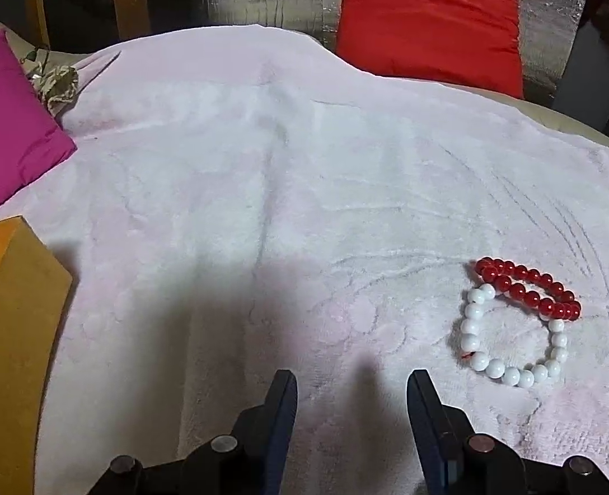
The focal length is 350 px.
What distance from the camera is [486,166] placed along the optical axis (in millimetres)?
281

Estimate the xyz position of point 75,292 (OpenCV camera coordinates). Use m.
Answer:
(-0.162, 0.025, 0.201)

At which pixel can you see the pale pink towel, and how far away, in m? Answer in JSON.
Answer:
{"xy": [266, 199], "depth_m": 0.250}

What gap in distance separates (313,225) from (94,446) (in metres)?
0.19

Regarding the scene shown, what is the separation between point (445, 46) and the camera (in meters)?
0.56

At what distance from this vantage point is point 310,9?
2.482 feet

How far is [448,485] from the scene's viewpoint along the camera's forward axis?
0.196 feet

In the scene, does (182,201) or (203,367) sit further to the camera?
(182,201)

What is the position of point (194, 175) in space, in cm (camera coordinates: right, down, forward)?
(-9.7, -6.4, 28.7)

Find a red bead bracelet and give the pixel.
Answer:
(529, 288)

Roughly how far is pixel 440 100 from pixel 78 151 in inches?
19.28

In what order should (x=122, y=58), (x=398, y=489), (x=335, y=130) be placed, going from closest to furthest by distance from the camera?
1. (x=398, y=489)
2. (x=335, y=130)
3. (x=122, y=58)

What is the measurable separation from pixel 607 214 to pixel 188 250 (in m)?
0.37

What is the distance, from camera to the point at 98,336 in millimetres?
177

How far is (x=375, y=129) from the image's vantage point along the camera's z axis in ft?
1.08

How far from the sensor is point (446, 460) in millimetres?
65

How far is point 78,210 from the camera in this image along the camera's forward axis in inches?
10.51

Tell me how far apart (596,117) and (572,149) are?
0.73 meters

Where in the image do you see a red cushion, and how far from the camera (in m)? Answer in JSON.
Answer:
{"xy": [431, 19], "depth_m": 0.559}

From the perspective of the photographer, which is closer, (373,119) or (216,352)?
(216,352)

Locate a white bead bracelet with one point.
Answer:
[512, 341]
